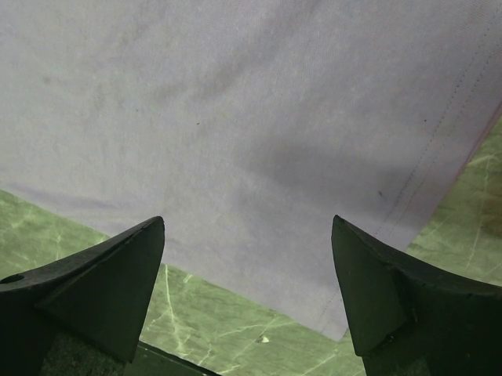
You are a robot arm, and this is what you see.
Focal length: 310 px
1. I want to know the distance between the gripper fingertips and the cloth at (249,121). (in meters) Round it.
0.07 meters
